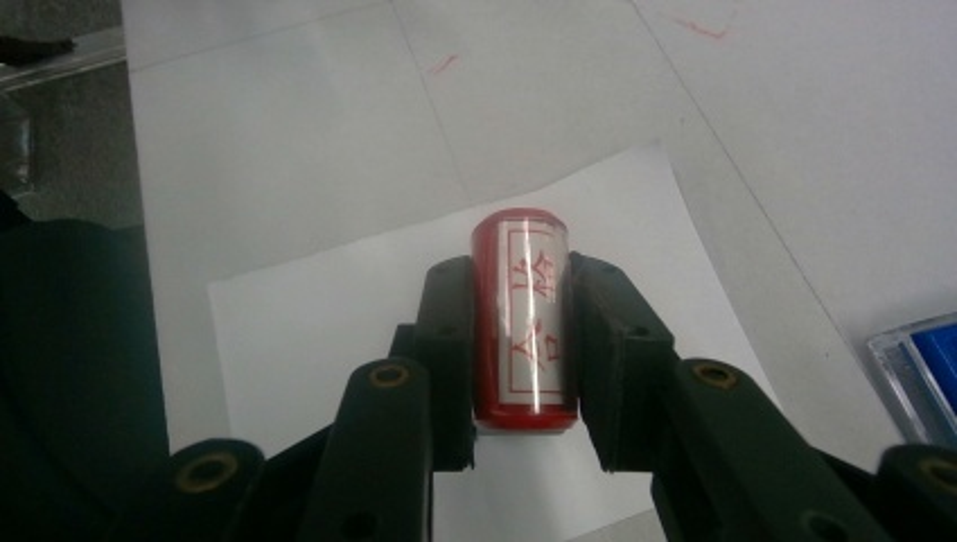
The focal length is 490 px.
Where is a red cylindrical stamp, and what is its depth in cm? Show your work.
Location: (527, 400)
Edges: (522, 208), (526, 430)
Span in pixels = sqrt((526 - 522)**2 + (430 - 208)**2) = 222 px
Physical span ~ 4.1 cm
Depth = focal length * physical span / span in pixels = 490 * 4.1 / 222 = 9.0 cm
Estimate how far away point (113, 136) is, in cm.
96.6
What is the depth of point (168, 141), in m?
0.177
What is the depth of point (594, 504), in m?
0.132
